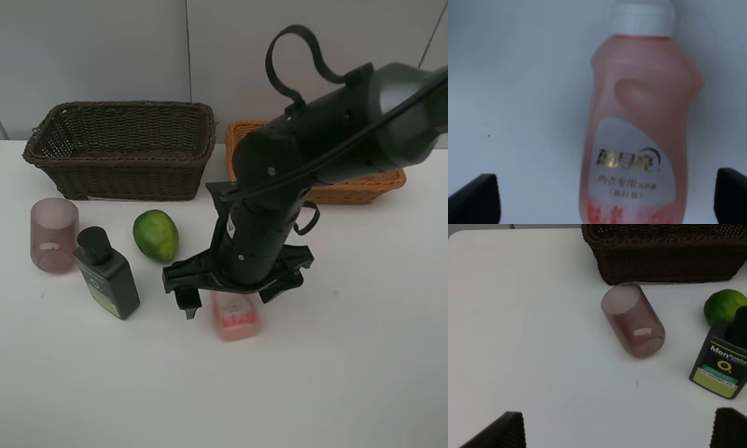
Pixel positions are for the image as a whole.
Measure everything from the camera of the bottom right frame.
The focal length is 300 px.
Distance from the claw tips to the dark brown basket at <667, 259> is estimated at 403 mm.
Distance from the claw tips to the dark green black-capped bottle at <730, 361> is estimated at 256 mm.
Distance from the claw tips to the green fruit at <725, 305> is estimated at 367 mm.
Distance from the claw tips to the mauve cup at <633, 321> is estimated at 292 mm.
